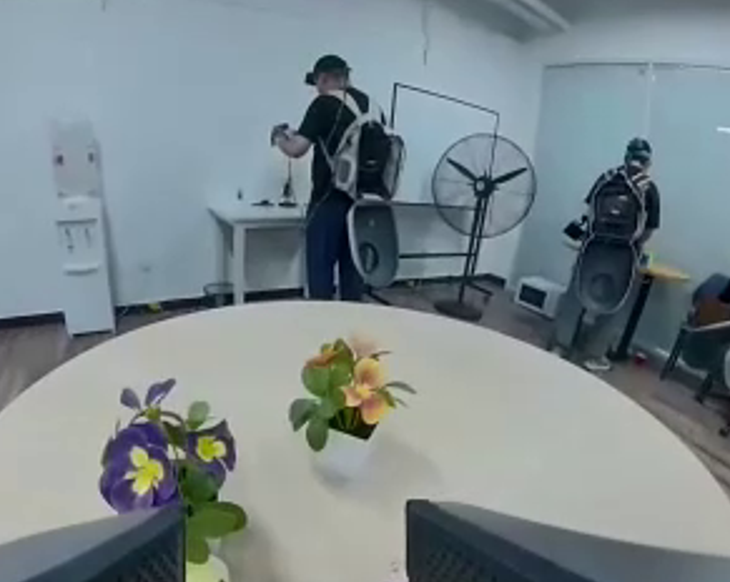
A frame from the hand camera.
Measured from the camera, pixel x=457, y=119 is 3.12 m away.
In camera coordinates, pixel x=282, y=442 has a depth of 0.41 m.
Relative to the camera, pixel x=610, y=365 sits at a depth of 2.61 m.
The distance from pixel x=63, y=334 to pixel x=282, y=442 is 2.26 m.
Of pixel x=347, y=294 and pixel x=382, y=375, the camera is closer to pixel x=382, y=375.
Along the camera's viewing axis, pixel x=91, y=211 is 1.81 m out.
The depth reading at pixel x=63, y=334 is 1.85 m.
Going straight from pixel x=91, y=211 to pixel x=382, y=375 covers 2.20 m.
